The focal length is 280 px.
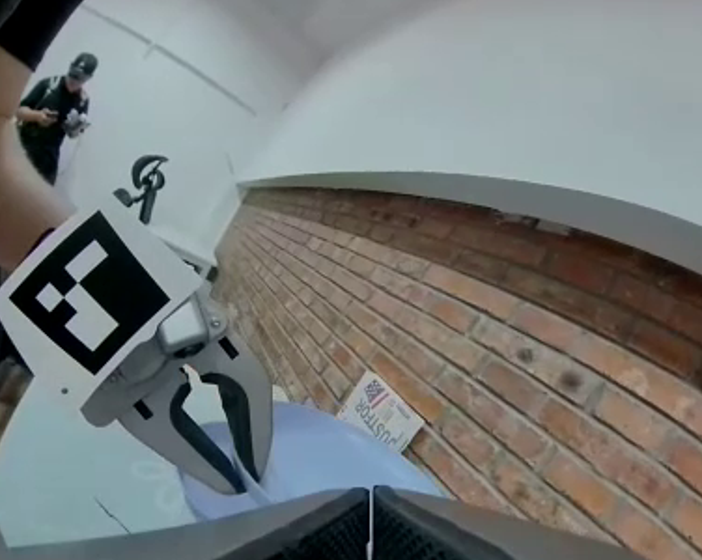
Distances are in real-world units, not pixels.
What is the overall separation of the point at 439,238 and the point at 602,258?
0.394 m

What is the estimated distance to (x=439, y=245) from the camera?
0.726 m

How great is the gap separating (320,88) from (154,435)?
8.775ft

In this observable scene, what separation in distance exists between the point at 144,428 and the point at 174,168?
132.75 inches

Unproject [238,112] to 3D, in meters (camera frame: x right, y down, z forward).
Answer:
(-1.210, -1.844, 2.913)

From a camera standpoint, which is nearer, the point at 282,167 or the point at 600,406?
the point at 600,406

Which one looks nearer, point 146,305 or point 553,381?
point 146,305

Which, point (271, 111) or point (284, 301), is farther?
point (271, 111)

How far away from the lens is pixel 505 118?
1.857ft

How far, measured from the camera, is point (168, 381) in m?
0.152

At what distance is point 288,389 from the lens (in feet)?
2.940

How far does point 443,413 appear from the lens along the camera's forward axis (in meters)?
0.489

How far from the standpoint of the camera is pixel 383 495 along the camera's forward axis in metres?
0.083

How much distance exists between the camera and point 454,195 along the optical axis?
2.214 feet

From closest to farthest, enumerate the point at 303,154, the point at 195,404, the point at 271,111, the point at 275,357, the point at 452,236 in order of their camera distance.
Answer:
the point at 195,404 → the point at 452,236 → the point at 275,357 → the point at 303,154 → the point at 271,111

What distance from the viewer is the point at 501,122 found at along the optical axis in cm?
56.7

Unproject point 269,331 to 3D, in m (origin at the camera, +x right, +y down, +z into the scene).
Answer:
(-0.351, 0.212, 1.186)

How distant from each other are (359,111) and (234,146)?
2.274m

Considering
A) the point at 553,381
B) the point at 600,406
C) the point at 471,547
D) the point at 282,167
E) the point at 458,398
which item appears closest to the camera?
the point at 471,547

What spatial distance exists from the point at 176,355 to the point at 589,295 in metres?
0.578

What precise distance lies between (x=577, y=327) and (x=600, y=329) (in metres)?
0.038

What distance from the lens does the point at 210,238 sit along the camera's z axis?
301.9 cm

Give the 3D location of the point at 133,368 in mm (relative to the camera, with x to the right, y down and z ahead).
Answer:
(-123, 43, 133)
